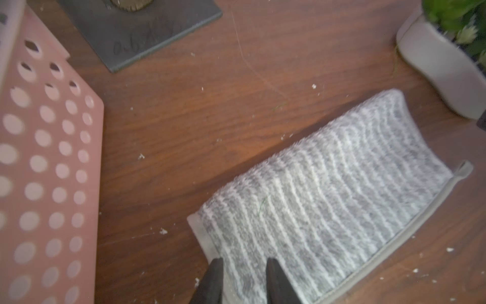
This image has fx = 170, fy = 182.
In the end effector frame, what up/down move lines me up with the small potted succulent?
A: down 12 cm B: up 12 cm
B: up 12 cm
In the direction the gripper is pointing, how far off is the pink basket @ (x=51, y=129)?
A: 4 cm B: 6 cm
A: 4 cm
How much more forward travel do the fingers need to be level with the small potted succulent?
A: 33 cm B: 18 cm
B: 18 cm
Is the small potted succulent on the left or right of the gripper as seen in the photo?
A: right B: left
A: right
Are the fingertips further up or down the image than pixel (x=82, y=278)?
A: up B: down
A: up
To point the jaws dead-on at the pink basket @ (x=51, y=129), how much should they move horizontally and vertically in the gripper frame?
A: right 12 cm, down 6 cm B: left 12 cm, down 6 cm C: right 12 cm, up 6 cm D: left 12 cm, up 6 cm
D: left 12 cm, up 6 cm
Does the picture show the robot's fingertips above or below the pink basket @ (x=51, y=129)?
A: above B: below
B: below
